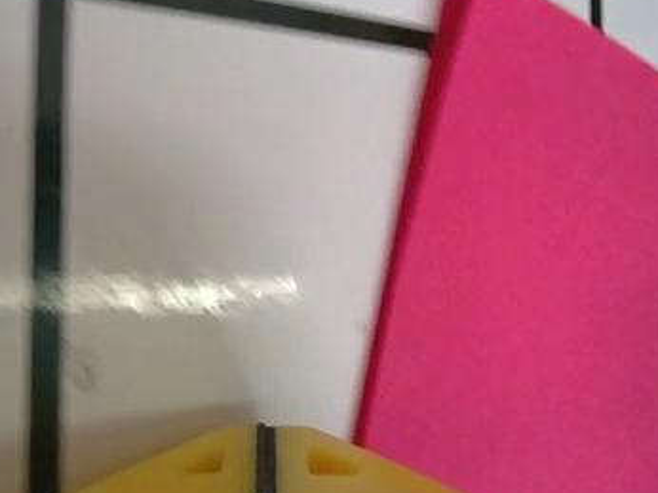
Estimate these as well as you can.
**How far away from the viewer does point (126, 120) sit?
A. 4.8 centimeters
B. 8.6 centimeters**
B. 8.6 centimeters

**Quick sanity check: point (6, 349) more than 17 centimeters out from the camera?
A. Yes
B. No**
B. No

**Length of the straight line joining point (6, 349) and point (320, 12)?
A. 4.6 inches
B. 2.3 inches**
B. 2.3 inches

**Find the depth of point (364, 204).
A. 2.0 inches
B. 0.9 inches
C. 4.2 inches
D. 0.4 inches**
C. 4.2 inches

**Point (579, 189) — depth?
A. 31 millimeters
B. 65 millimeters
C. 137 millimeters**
C. 137 millimeters

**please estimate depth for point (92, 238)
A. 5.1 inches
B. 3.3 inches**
B. 3.3 inches

